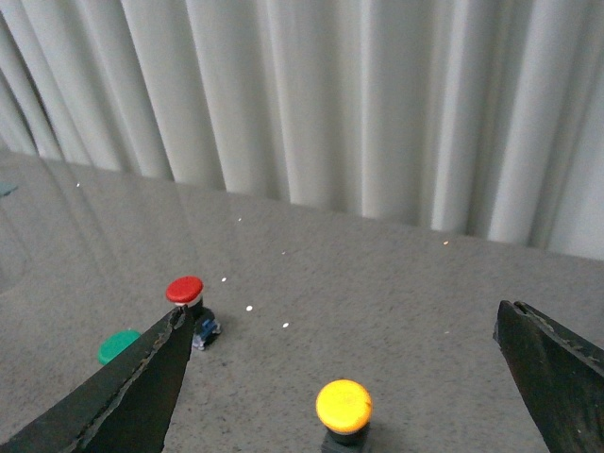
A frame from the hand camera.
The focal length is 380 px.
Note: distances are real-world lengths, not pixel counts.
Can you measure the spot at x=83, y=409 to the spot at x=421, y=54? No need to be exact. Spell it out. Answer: fifty-five centimetres
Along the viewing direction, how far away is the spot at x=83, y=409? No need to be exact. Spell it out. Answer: six centimetres
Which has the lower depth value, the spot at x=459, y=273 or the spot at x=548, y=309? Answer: the spot at x=548, y=309
